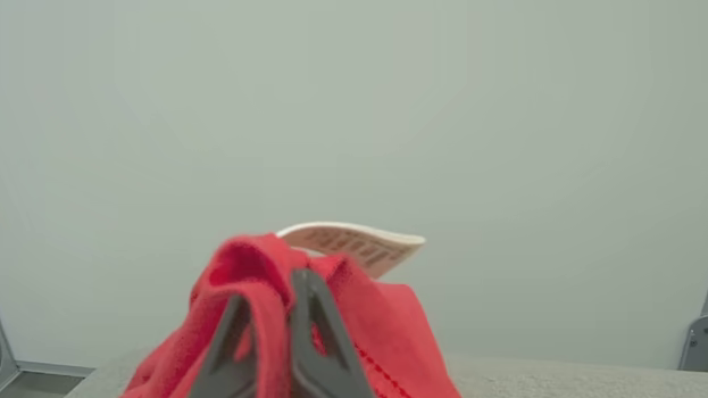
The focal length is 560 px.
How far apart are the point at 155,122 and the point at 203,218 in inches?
5.26

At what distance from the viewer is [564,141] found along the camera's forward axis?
0.614 metres

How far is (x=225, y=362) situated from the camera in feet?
0.269

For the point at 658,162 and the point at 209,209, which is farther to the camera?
the point at 209,209

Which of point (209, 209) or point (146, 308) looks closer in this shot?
point (209, 209)

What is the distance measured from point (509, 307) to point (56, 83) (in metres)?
0.614

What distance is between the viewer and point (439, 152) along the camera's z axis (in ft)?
2.074

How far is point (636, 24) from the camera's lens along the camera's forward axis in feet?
1.868

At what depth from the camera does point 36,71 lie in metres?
0.647

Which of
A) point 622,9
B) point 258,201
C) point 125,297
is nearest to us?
point 622,9

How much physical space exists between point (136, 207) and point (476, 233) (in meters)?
0.424

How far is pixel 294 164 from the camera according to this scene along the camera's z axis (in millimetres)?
655

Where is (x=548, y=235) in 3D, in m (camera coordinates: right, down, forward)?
(0.212, 0.043, 0.652)

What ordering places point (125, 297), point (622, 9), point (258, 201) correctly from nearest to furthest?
point (622, 9), point (258, 201), point (125, 297)

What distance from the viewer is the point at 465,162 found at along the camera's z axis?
2.075 ft

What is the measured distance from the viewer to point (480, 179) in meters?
0.637

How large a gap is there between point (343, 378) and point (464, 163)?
1.864ft

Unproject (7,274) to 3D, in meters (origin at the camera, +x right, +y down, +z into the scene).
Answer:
(-0.525, 0.111, 0.769)

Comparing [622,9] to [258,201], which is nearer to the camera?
[622,9]

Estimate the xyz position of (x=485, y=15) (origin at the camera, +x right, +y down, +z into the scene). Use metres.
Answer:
(0.124, -0.175, 0.579)

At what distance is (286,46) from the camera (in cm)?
60.7

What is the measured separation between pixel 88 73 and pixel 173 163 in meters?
0.146

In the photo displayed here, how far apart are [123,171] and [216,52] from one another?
200 mm
